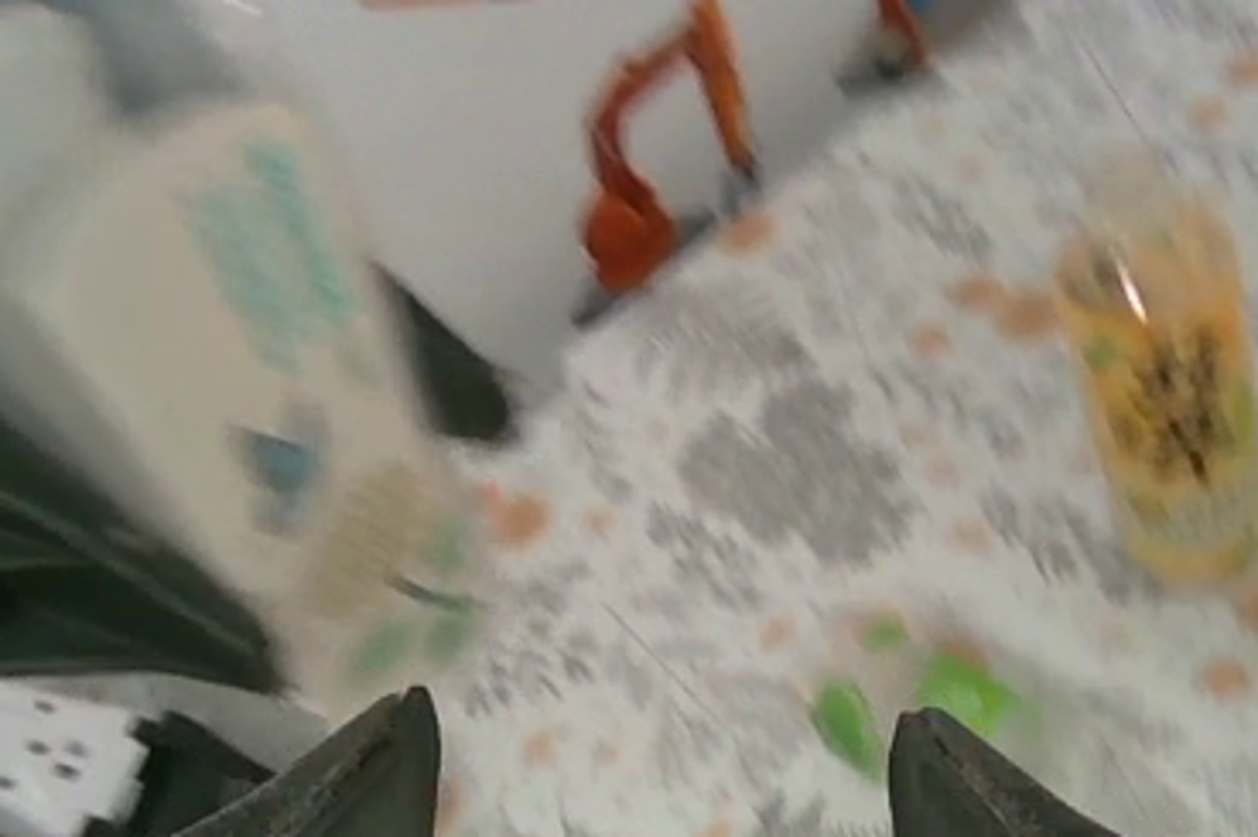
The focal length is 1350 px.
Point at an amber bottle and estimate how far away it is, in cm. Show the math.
Location: (1167, 394)
Edges: (1086, 388), (1252, 364)
Size in the image = sqrt((1252 - 1086)^2 + (388 - 364)^2) = 168 px
Physical size: about 5.8 cm
Distance from the camera = focal length * physical size / size in the image = 1350 * 5.8 / 168 = 46.6 cm
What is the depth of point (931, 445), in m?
0.684
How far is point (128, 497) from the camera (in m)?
0.194
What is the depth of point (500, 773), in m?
0.675
